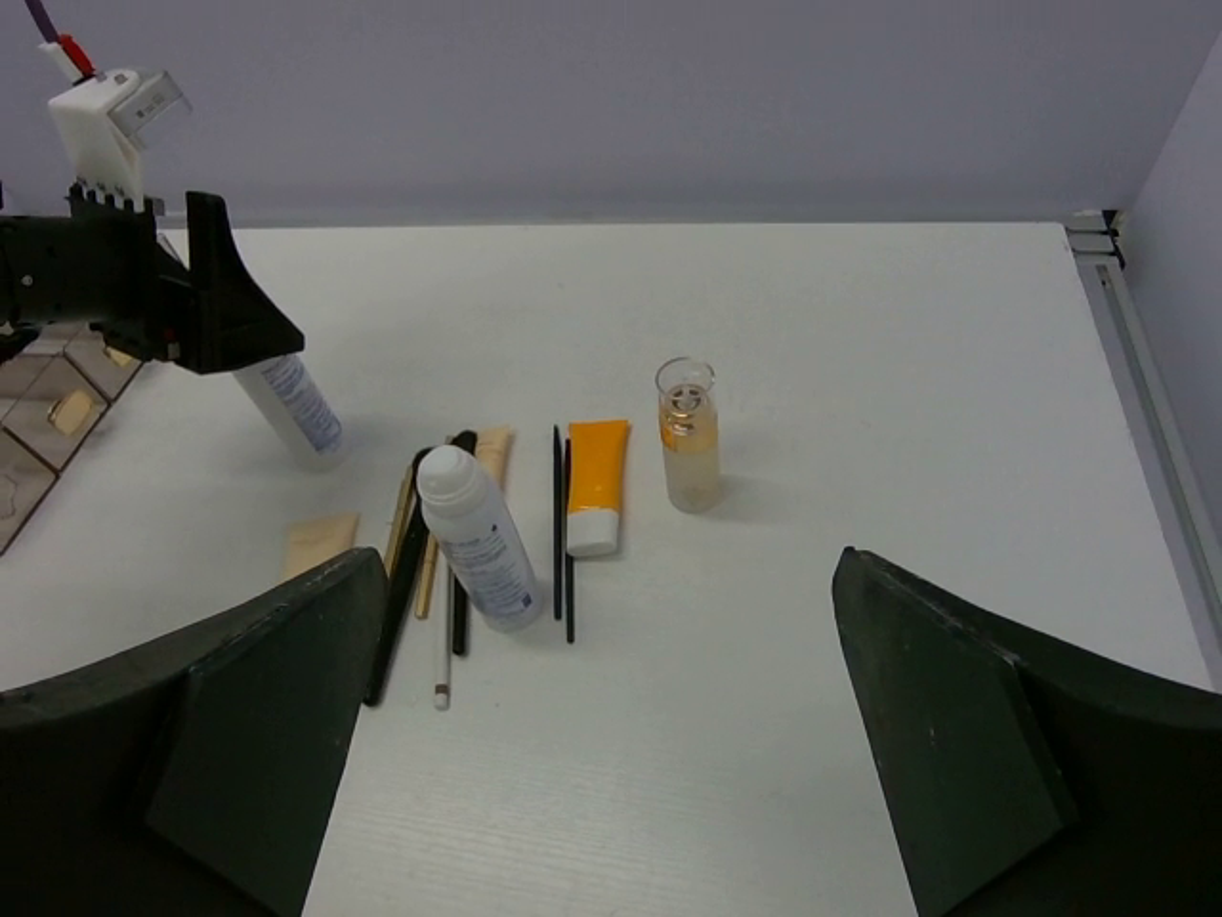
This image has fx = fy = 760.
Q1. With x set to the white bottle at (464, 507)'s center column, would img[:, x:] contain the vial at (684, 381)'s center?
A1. yes

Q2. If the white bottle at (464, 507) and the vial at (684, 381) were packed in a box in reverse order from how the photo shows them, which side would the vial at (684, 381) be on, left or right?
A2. left

